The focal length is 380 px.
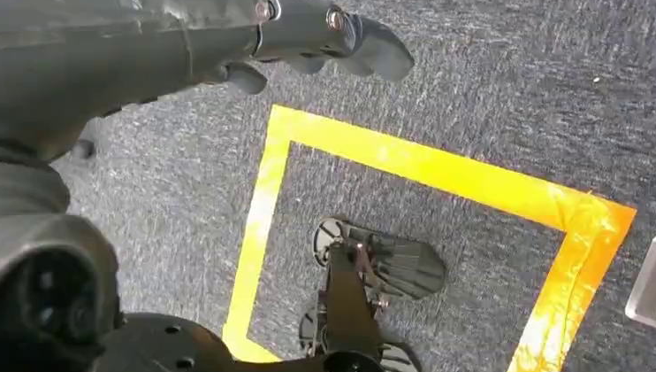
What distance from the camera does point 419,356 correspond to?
23.45 inches

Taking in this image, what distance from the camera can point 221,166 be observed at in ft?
2.464

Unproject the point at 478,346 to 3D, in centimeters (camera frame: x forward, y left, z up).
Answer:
(55.8, -22.2, -23.7)

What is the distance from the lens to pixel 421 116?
1.862 feet

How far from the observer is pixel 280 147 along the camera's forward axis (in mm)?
679

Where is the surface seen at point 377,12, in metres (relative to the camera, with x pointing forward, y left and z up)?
(0.581, -0.076, 0.265)

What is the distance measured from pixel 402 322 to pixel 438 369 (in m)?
0.087

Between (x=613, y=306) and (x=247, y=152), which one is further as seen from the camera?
(x=247, y=152)

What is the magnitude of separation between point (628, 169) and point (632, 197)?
0.034 metres

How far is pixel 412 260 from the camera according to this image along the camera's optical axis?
57.8cm

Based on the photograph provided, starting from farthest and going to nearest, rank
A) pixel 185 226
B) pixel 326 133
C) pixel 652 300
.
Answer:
pixel 185 226
pixel 326 133
pixel 652 300

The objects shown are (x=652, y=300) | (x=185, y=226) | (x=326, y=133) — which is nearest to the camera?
(x=652, y=300)

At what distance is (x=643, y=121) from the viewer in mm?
460

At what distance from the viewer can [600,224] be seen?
48.4 centimetres

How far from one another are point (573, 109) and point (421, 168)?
0.207m

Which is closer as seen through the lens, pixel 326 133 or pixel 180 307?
pixel 326 133

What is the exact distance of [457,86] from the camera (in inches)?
21.39

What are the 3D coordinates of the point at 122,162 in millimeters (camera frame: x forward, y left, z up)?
(889, 491, 56)

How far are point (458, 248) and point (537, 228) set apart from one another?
4.26 inches

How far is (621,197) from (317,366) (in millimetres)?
439

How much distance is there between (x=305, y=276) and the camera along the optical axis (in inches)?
26.90

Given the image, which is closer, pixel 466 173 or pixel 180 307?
pixel 466 173

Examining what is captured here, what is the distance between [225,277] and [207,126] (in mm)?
311
